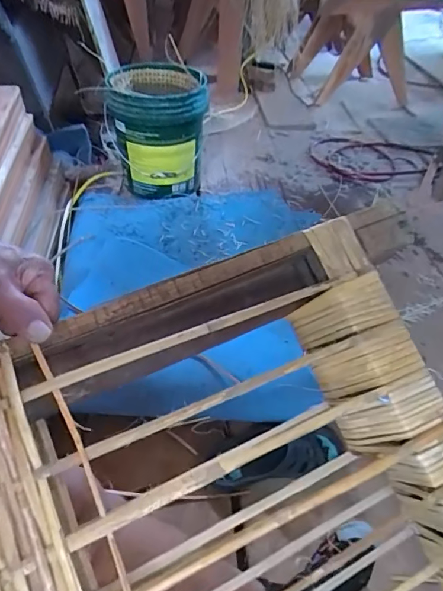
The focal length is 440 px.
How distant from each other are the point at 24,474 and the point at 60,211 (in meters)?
0.966

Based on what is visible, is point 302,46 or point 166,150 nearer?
point 166,150

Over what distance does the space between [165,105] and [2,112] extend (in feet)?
1.346

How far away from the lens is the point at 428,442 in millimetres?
399

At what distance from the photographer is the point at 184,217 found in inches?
52.02

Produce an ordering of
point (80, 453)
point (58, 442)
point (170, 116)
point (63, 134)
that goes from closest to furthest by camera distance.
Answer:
point (80, 453), point (58, 442), point (170, 116), point (63, 134)

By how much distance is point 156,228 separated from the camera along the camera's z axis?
1254mm

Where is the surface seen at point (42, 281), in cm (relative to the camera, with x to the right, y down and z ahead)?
(-14.2, -1.1, 34.7)

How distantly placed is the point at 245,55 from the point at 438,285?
5.260 ft

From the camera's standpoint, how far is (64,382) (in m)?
0.337

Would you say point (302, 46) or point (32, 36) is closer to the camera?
point (32, 36)

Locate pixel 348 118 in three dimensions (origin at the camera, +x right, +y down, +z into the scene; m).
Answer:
(0.631, -0.878, 2.169)

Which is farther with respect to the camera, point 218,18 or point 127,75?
point 218,18

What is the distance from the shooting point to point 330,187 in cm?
162.4

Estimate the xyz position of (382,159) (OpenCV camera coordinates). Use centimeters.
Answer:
(67.9, -57.2, 183.6)

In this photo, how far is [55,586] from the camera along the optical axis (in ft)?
0.951

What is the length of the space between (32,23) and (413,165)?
56.51 inches

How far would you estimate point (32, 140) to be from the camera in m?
1.218

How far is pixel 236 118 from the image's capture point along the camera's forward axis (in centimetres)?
190.2

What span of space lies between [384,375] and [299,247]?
5.70 inches

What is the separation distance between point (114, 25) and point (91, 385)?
2.247 meters

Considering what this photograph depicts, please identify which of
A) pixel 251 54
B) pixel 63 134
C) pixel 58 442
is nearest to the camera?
pixel 58 442

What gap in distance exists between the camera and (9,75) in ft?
4.462
